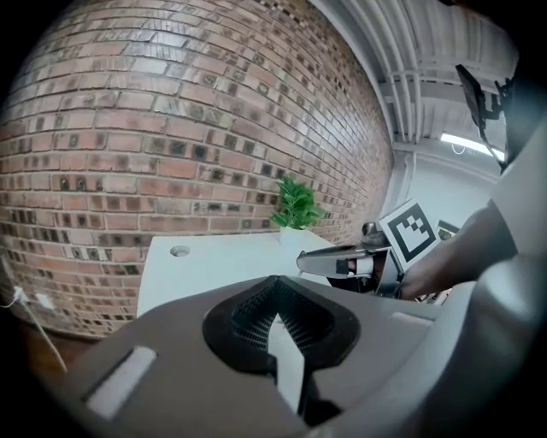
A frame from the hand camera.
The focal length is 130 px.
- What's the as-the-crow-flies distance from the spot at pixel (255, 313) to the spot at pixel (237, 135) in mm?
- 485 mm.
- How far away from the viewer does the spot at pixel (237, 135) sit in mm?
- 394 mm.
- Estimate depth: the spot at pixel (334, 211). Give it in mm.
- 1000 mm.
